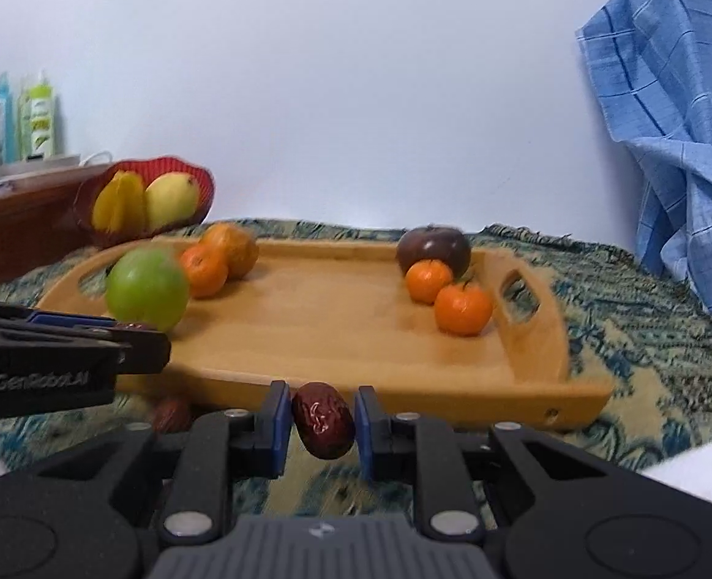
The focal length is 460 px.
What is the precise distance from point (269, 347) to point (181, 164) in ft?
1.795

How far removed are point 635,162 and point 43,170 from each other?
103.9 centimetres

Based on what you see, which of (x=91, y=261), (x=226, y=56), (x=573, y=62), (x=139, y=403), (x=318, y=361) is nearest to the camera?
(x=139, y=403)

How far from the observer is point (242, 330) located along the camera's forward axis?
0.307m

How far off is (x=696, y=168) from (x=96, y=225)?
0.849m

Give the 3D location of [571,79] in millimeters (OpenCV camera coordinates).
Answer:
(395, -373, 696)

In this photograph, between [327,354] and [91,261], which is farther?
[91,261]

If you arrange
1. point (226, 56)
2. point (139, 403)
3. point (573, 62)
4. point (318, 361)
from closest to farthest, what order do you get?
point (139, 403), point (318, 361), point (573, 62), point (226, 56)

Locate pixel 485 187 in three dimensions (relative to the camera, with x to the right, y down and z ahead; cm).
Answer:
(23.3, -18.0, 77.8)

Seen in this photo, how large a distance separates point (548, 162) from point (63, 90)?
1.009m

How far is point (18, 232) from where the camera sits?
517mm

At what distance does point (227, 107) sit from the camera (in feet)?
2.548

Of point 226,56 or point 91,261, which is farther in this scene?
point 226,56

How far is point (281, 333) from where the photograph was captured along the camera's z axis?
0.305m

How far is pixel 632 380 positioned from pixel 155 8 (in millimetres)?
964

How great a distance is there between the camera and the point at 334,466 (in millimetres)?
204

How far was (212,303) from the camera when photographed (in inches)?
13.75

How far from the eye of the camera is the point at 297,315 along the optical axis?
332 mm

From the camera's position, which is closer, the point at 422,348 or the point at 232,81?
the point at 422,348

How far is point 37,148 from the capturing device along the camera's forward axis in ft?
2.226

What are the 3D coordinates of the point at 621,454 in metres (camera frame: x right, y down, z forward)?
(0.139, 0.085, 0.196)

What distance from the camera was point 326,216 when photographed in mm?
824

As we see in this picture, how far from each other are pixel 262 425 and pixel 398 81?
0.751 meters
